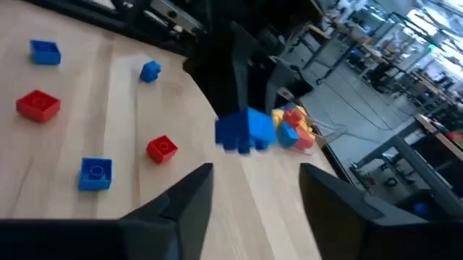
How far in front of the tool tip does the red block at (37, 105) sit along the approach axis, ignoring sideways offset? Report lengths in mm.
186 mm ahead.
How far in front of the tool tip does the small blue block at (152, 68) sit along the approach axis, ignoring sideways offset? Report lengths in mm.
368 mm ahead.
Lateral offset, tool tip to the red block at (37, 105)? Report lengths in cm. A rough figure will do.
From here, 25 cm to the left.
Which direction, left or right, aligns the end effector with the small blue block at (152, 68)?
Should be left.
